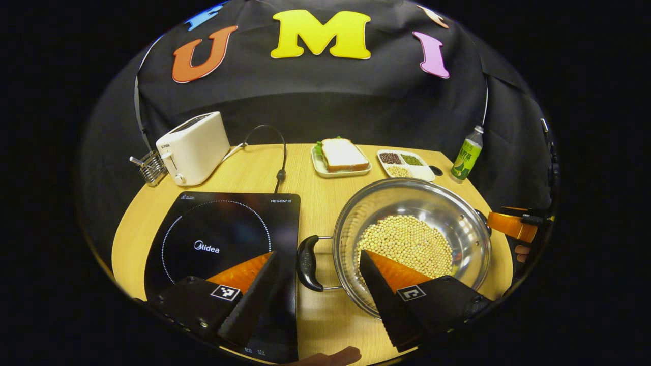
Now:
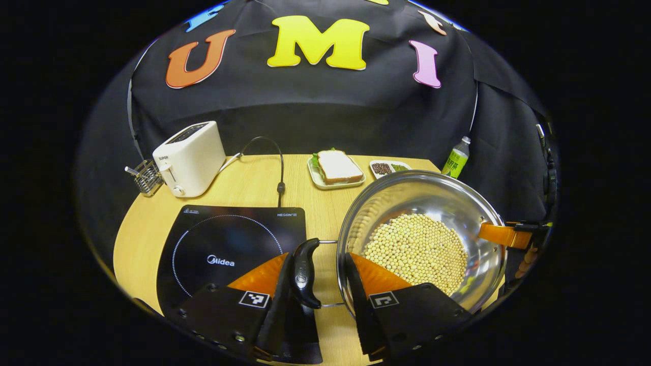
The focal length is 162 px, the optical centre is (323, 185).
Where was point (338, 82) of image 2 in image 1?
[343, 72]
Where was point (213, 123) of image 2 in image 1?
[217, 113]
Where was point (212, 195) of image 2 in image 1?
[212, 183]
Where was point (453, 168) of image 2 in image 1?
[466, 159]
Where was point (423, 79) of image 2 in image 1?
[430, 69]
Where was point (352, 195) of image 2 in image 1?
[355, 185]
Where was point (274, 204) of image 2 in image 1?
[272, 190]
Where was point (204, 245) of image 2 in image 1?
[196, 230]
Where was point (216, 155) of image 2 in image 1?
[220, 145]
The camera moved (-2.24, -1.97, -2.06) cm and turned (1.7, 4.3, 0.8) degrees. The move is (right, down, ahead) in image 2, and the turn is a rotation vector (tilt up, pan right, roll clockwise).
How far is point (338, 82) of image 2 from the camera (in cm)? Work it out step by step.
Same point in image 1: (343, 72)
Lens distortion: too large to triangulate
Depth by eye ~ 45.4 cm
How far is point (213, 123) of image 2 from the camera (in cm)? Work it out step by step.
Same point in image 1: (217, 113)
Lens distortion: too large to triangulate
Depth by eye ~ 36.3 cm
